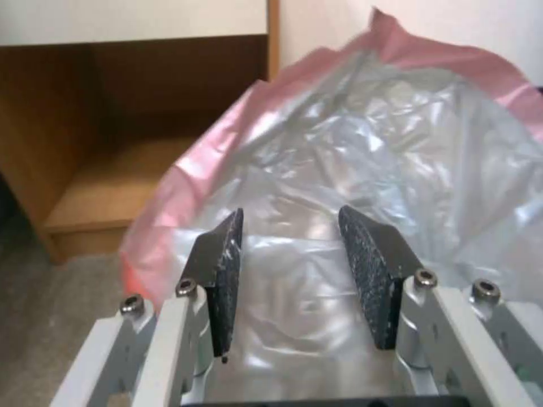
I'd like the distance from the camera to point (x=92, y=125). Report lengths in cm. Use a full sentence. Point (x=92, y=125) has a depth from the camera of 59.0 cm.
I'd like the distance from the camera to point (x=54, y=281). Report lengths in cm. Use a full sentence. Point (x=54, y=281) has a depth from the camera of 45.9 cm.
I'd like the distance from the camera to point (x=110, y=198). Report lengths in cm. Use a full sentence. Point (x=110, y=198) has a depth from the camera of 50.1 cm.
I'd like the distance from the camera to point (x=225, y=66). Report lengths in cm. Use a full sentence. Point (x=225, y=66) has a depth from the camera of 66.8 cm.
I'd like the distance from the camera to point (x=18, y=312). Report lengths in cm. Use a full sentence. Point (x=18, y=312) has a depth from the camera of 42.4 cm.
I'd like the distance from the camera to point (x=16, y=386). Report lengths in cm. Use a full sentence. Point (x=16, y=386) has a depth from the camera of 36.2 cm.
